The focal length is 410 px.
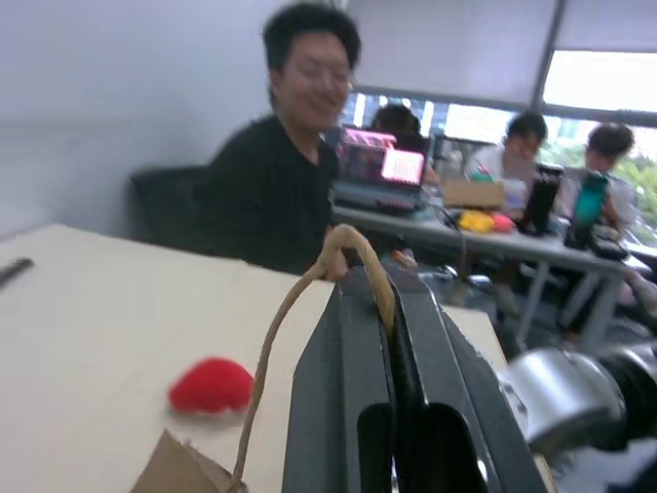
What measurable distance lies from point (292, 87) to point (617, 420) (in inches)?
29.80

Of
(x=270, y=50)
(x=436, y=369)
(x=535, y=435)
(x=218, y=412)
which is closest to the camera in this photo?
(x=436, y=369)

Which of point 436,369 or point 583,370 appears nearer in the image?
point 436,369

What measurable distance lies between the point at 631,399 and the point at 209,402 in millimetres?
352

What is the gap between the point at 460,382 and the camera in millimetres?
61

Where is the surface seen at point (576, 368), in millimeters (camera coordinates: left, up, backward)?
(-175, -83, -278)

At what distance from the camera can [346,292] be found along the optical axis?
0.254 ft

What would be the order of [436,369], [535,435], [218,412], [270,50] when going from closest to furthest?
[436,369]
[535,435]
[218,412]
[270,50]

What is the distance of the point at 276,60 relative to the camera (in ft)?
2.694

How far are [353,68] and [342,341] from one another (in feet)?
2.873

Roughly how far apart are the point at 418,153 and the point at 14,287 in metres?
1.130

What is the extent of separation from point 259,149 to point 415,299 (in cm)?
82.2

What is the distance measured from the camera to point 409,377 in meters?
0.063

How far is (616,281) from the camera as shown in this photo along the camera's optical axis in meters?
1.128

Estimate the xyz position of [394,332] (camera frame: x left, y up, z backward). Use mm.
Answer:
(-12, -14, -70)

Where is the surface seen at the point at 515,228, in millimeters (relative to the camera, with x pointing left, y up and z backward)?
(-595, 66, -1259)

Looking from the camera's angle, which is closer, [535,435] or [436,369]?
[436,369]

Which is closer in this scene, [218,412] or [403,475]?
[403,475]

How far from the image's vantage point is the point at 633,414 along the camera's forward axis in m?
0.274

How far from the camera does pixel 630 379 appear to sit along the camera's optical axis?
283mm

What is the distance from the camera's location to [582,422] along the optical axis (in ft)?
0.828

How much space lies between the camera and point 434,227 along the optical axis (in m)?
1.173

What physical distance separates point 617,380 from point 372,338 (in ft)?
0.984
